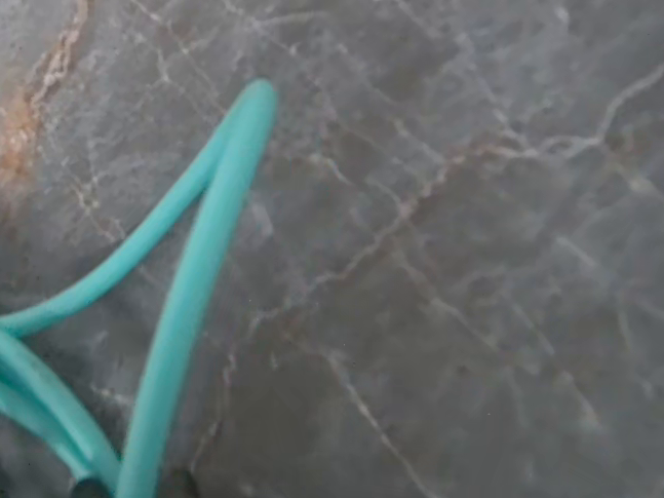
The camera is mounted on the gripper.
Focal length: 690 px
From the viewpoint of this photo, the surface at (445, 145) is 9.3 centimetres away.
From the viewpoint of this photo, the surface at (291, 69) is 9.5 centimetres away.
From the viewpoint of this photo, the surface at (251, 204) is 9.8 centimetres away.
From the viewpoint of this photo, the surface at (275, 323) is 9.9 centimetres away.
